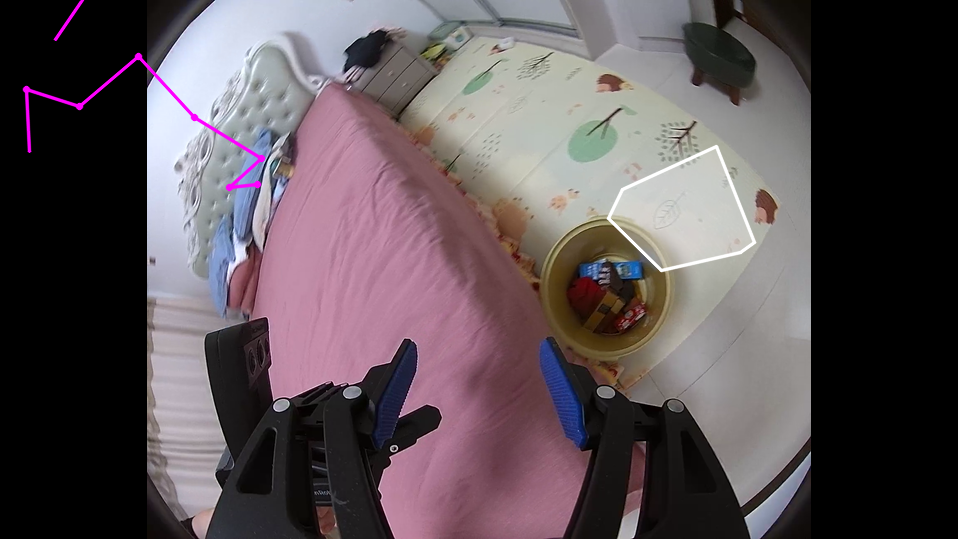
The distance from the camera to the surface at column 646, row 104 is 60.5 cm.
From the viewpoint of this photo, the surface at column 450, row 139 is 105.7 cm away.
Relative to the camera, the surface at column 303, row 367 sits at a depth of 60.3 cm.
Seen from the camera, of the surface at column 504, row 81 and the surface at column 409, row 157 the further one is the surface at column 504, row 81.
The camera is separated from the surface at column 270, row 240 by 108.2 cm.
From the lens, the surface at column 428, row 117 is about 117.3 cm away.
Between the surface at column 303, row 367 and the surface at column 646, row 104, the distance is 145.2 cm.
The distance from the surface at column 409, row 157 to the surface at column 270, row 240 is 109.4 cm.
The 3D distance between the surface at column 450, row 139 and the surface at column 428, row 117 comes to 29.4 cm.
